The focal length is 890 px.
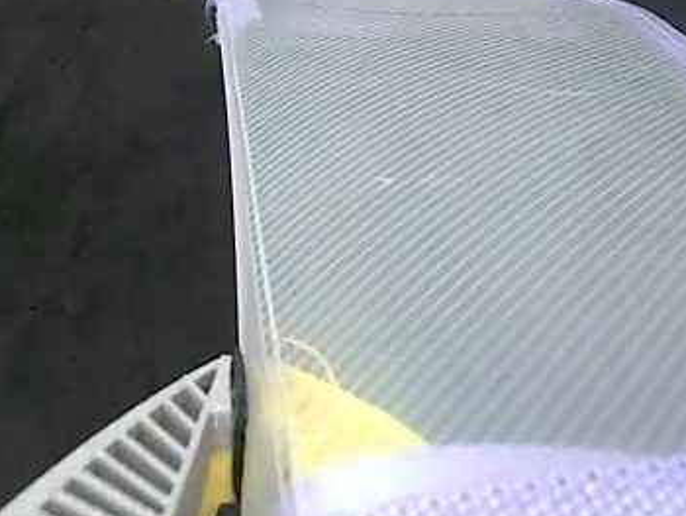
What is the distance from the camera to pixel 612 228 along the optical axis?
22.6cm

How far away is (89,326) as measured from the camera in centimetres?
24.4

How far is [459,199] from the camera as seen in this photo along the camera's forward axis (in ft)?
0.74

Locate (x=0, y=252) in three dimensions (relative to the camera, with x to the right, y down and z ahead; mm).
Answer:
(-94, -2, 244)

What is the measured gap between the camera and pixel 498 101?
251mm

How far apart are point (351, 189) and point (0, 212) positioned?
99 millimetres

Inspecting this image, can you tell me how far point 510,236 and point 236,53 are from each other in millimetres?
96

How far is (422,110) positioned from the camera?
0.24 metres

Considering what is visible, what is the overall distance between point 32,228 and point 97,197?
1.9 cm

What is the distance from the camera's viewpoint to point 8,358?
241 mm

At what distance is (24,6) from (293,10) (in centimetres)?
7.7

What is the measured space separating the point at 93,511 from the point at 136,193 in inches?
6.34

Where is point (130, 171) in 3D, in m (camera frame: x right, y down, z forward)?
(-0.060, -0.024, 0.249)

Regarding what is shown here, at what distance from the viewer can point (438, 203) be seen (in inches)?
8.82

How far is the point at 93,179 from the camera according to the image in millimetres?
248

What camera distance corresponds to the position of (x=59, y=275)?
0.24m

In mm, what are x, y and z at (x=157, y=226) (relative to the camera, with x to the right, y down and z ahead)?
(-52, -9, 249)
